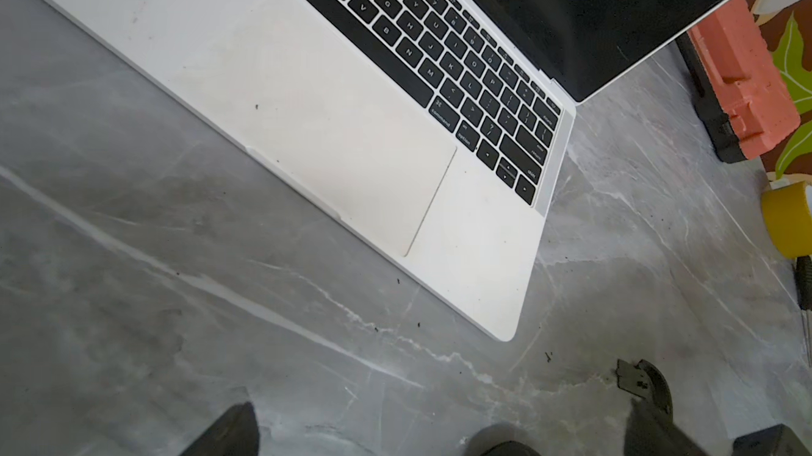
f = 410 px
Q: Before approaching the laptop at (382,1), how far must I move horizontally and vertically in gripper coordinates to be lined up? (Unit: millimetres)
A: left by 37mm and up by 74mm
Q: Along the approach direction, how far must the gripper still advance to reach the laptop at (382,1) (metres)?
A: around 0.233m
